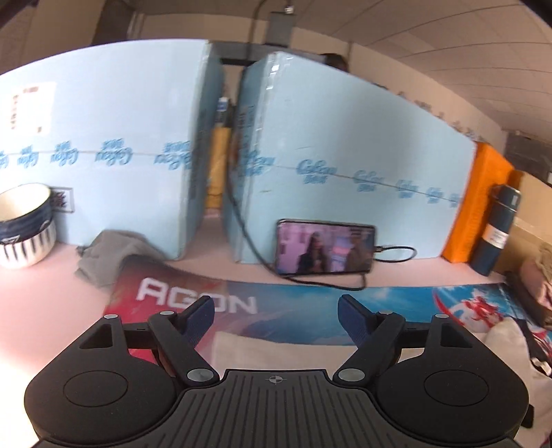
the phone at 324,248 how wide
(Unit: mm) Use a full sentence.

A grasp on the phone at 324,248 requires a jaw opening of about 75mm.

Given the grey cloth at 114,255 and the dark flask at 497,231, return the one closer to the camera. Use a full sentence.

From the camera's viewpoint, the closer of the grey cloth at 114,255 and the dark flask at 497,231 is the grey cloth.

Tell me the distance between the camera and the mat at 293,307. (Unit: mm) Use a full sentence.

From where the picture was taken, the mat at 293,307 is about 285mm away.

